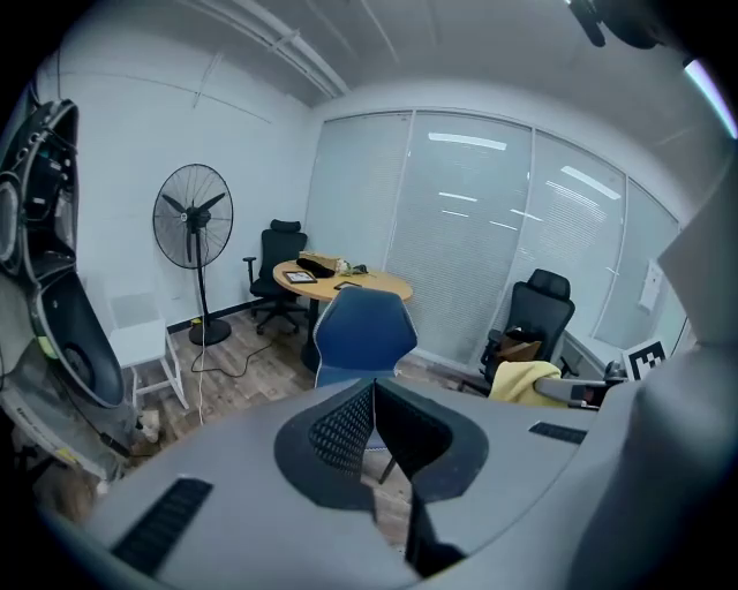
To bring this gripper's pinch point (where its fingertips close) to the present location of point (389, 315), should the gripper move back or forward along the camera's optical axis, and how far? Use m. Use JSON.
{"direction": "forward", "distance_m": 0.656}

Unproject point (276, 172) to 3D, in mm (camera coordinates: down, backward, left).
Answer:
(-1267, -1478, 993)

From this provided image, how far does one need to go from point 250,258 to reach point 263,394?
1140mm

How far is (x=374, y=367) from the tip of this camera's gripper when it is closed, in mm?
755

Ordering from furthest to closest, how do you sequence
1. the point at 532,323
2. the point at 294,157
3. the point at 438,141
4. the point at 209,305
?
the point at 294,157, the point at 209,305, the point at 438,141, the point at 532,323

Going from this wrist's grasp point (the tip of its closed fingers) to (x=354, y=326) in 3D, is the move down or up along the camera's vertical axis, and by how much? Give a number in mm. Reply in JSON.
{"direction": "down", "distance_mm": 92}

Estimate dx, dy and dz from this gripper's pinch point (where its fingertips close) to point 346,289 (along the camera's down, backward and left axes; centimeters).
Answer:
(-6.7, -63.4, 11.3)

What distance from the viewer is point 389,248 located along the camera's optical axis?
1.566m

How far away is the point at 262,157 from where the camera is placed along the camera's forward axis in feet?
4.242

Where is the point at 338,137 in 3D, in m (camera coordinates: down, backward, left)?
(-1.703, -1.516, 0.356)

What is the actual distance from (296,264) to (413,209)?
105.8cm

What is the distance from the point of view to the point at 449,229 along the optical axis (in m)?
1.318

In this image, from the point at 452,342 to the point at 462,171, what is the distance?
150.9cm

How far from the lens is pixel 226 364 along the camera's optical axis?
102.6 centimetres

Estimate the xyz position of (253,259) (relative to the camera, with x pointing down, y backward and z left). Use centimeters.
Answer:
(-30.6, -141.7, 108.8)

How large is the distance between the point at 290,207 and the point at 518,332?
8.105 feet

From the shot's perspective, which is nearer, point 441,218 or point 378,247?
point 441,218

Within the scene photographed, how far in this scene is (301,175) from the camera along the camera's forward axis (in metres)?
1.717

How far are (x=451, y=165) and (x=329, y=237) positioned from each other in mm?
1366

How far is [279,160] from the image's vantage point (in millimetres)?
1445

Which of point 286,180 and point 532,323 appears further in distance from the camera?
point 286,180

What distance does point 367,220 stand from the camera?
1592mm

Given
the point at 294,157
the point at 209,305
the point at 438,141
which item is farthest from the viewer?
the point at 294,157

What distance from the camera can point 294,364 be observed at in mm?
1250

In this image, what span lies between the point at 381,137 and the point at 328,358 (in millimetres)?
1923

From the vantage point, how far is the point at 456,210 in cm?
125.8

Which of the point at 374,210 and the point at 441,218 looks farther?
the point at 374,210
